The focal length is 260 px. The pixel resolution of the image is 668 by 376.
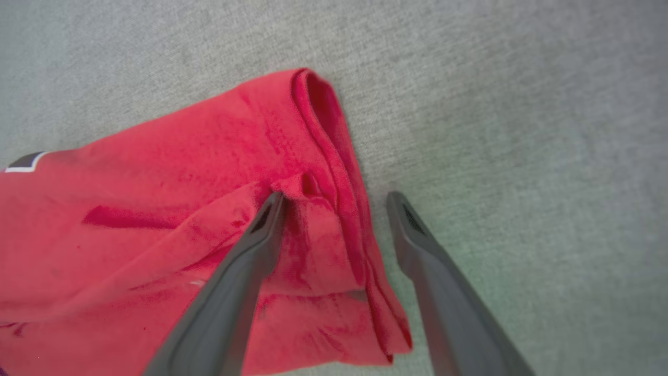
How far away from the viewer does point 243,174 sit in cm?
11.0

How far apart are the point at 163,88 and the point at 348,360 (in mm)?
153

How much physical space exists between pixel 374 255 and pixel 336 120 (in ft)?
0.184

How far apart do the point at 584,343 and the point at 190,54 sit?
0.657ft

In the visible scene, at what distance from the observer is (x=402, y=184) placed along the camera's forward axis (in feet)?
0.320

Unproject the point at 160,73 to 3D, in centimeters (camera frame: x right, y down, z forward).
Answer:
(-8.5, -5.4, 12.4)

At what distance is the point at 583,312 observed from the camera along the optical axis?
8.3 cm

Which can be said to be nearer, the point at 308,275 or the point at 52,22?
the point at 308,275

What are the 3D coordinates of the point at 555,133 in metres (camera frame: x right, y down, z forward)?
(0.076, -0.016, 0.084)

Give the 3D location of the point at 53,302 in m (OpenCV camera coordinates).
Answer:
(-0.179, 0.079, 0.152)

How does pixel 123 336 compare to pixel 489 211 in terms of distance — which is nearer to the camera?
pixel 489 211

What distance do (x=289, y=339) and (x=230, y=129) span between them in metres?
0.096

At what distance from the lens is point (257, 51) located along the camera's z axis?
110mm

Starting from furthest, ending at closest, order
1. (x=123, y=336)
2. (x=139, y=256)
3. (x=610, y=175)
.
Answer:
(x=123, y=336)
(x=139, y=256)
(x=610, y=175)

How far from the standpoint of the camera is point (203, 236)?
0.351ft

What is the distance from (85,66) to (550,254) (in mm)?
246

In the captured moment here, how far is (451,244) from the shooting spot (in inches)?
3.71

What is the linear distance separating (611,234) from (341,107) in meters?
0.105

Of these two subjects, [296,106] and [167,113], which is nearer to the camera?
[296,106]

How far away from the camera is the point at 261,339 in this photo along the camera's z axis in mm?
113

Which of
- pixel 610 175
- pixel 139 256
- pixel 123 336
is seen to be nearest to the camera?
pixel 610 175

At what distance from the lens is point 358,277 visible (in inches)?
3.83

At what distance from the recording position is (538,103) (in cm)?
8.4
